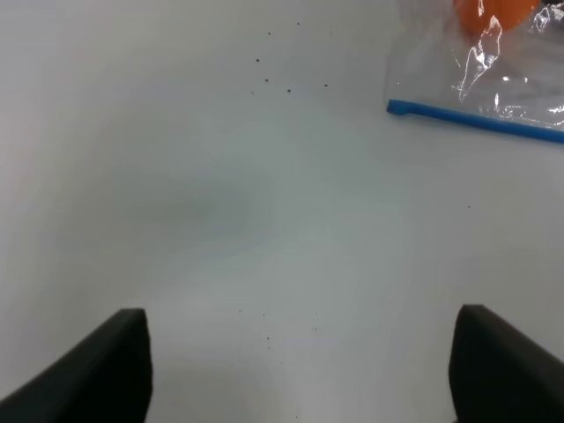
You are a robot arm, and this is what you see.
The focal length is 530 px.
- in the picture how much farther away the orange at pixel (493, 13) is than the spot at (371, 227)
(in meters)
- 0.102m
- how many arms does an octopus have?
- an octopus has eight arms.
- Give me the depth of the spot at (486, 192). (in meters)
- 0.417m
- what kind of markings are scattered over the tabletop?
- small dark specks
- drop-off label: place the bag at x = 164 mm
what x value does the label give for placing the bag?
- 164 mm
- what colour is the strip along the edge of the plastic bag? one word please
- blue
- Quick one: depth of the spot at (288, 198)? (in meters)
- 0.410m
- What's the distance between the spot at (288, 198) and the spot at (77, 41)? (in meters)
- 0.251m
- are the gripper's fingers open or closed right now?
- the fingers are open, with a wide gap between them.
